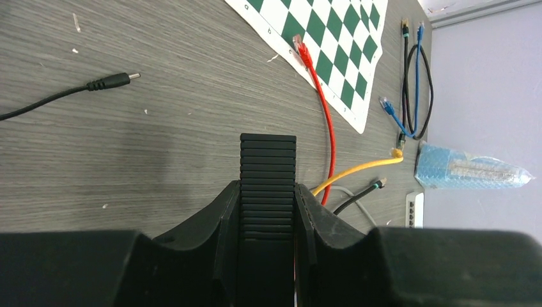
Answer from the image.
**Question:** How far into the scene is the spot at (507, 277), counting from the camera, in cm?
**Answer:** That's 3.1 cm.

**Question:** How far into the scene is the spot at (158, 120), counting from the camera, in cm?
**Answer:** That's 21.3 cm.

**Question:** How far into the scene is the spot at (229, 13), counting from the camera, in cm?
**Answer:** That's 26.1 cm.

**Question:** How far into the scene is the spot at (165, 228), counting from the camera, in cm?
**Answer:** That's 21.9 cm.

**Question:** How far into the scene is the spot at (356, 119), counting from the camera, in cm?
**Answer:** That's 45.9 cm.

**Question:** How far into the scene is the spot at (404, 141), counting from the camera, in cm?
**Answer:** That's 60.5 cm.

